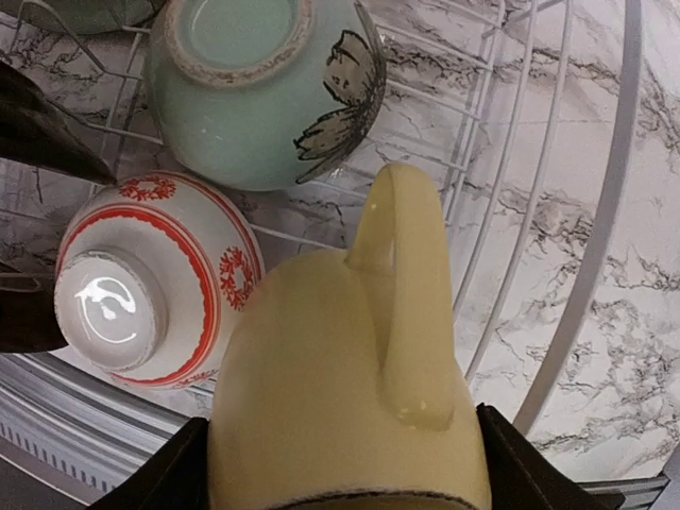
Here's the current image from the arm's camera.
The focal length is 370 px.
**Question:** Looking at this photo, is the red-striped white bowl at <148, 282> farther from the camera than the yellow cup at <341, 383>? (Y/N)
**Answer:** Y

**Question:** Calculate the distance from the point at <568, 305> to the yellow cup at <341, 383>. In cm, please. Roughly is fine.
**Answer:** 8 cm

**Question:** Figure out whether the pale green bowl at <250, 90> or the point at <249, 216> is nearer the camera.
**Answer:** the pale green bowl at <250, 90>

